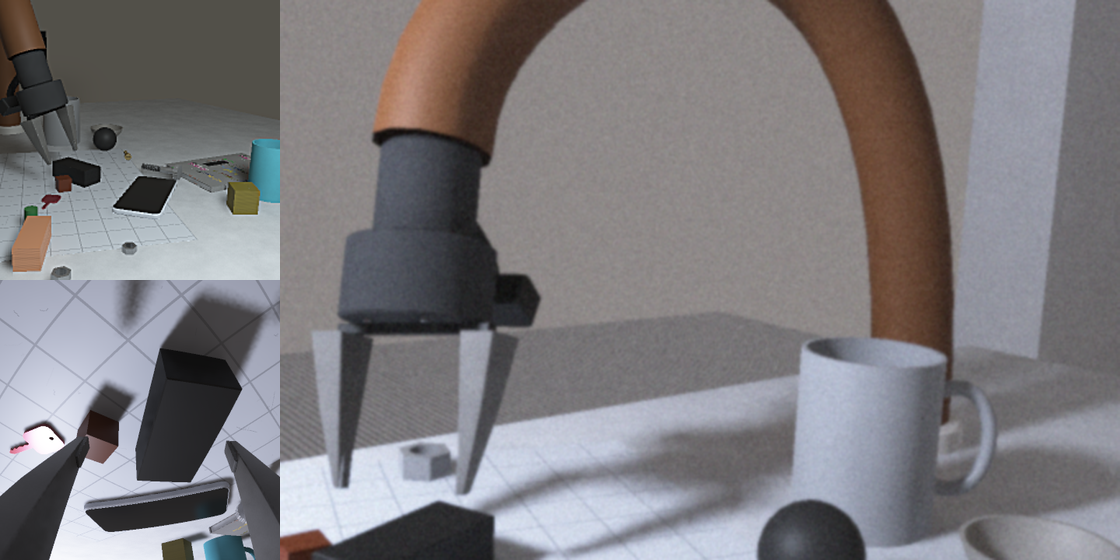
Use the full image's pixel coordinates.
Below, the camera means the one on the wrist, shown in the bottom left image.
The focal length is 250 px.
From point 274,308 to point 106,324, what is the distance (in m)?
0.095

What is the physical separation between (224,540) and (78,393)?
1.160 ft

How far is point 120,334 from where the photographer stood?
0.126 meters

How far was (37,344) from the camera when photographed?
126mm

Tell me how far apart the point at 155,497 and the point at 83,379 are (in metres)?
0.148

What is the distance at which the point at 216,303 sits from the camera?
11.4cm

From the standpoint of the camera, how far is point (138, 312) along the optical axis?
0.385 feet

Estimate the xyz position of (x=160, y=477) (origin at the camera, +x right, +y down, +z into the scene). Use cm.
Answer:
(1.4, 4.0, 16.7)

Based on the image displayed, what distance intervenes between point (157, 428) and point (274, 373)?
89 mm

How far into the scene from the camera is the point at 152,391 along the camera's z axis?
140mm

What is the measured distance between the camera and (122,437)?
182mm

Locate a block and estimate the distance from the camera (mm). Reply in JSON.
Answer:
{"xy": [183, 414], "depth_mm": 126}

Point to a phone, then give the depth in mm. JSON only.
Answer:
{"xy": [160, 508], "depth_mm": 252}

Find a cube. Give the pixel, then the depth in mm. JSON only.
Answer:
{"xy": [99, 435], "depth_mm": 152}

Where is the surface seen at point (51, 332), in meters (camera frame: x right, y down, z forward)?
(-0.049, -0.047, 0.122)

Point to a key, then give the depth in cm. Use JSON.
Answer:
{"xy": [40, 440], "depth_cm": 17.7}

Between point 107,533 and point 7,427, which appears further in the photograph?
point 107,533

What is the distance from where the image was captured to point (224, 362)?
13.5cm

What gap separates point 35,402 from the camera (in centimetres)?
15.5
